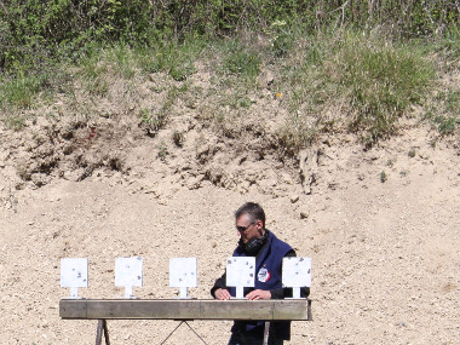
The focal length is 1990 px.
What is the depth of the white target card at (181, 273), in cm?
1709.4
